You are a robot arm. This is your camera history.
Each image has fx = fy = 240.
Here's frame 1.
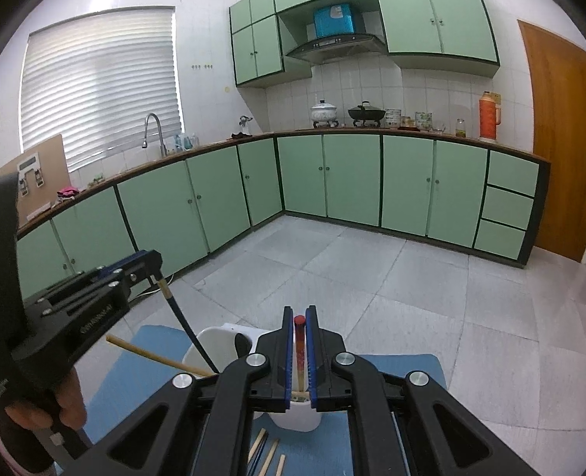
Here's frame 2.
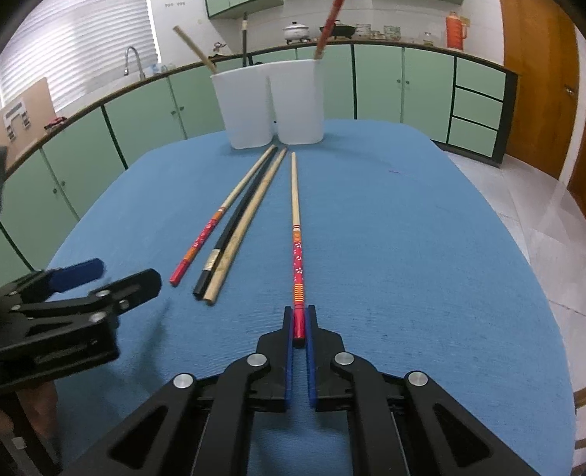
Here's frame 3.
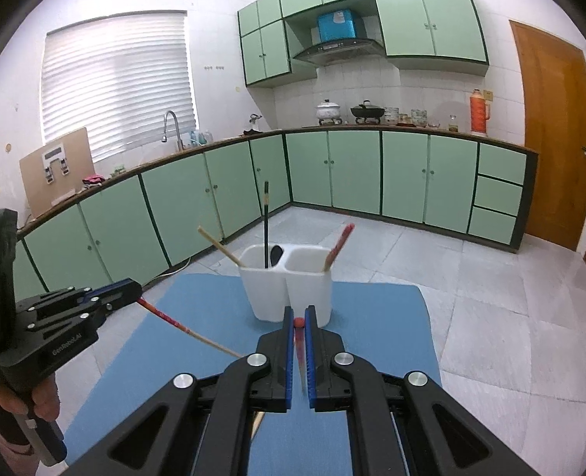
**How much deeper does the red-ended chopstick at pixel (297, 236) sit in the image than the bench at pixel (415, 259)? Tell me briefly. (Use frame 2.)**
Approximately 26 mm.

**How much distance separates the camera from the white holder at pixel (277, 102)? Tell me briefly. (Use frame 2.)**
Close to 280 mm.

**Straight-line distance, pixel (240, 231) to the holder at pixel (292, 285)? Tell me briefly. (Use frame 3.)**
About 1730 mm.

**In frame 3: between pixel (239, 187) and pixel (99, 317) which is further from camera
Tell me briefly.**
Pixel (239, 187) is more distant.

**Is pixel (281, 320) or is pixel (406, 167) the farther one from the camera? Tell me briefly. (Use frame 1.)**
Pixel (406, 167) is deeper.

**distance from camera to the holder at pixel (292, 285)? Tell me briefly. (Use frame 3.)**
Around 350 mm.

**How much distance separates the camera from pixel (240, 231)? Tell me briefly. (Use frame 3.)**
I'd say 2016 mm.

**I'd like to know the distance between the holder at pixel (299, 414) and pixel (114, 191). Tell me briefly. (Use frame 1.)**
roughly 1370 mm

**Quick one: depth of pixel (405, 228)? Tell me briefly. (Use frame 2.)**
Approximately 170 mm.

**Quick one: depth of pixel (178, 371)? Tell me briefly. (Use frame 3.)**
I'd say 317 mm.

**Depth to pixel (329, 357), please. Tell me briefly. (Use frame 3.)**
Maybe 79 mm.

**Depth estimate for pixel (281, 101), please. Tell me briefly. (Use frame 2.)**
It's 277 mm away.

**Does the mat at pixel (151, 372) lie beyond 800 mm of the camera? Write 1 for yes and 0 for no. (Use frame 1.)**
0

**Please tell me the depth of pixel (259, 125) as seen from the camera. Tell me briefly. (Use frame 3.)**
2459 mm.

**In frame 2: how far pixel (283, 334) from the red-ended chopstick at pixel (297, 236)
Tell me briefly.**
My estimate is 89 mm.

